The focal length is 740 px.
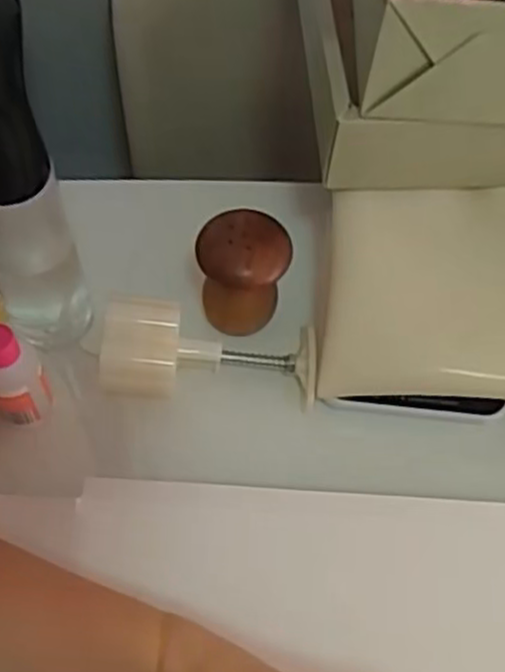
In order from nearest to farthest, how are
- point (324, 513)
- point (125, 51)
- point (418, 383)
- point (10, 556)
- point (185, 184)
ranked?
point (10, 556) < point (324, 513) < point (418, 383) < point (185, 184) < point (125, 51)

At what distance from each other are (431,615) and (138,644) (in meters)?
0.171

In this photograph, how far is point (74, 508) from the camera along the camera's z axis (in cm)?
44.7

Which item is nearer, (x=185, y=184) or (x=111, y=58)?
(x=185, y=184)

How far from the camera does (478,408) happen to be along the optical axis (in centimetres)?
49.7

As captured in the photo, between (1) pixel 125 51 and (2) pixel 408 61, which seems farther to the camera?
(1) pixel 125 51

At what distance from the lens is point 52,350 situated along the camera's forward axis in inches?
21.14

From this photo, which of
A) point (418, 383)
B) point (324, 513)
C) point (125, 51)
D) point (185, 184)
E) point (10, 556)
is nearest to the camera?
point (10, 556)

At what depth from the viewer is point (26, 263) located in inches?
19.78

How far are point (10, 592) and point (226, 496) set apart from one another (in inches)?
5.41

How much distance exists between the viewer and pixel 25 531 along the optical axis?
1.470 ft

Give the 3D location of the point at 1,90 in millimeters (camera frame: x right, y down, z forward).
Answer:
(-122, -118, 375)

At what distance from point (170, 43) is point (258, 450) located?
44.6 cm

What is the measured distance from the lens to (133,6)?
738 millimetres

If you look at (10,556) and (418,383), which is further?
(418,383)

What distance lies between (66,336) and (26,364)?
3.37 inches

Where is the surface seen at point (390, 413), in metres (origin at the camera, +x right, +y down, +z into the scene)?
(0.096, 0.055, 0.518)

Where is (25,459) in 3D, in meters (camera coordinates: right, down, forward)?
(-0.153, 0.084, 0.491)

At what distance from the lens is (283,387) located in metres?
0.523

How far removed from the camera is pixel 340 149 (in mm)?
485

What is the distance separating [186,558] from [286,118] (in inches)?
20.81

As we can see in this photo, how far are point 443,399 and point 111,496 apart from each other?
0.225 meters

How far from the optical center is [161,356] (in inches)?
19.18
